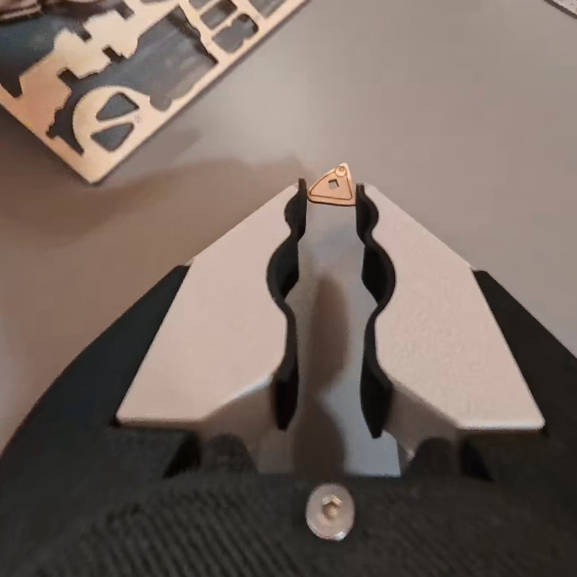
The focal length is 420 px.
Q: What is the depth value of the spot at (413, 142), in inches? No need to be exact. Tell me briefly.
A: Looking through the camera, the spot at (413, 142) is about 7 inches away.
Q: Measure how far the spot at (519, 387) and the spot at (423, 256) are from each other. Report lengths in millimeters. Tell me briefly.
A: The distance from the spot at (519, 387) to the spot at (423, 256) is 36 millimeters.
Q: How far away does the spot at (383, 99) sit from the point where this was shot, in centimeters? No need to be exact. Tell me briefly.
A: The depth of the spot at (383, 99) is 18 centimeters.
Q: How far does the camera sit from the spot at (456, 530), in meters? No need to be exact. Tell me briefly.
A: In this image, the depth of the spot at (456, 530) is roughly 0.05 meters.
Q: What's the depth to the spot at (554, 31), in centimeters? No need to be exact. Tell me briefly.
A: The camera sees the spot at (554, 31) at a depth of 18 centimeters.
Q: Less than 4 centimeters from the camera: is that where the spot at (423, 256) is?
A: No
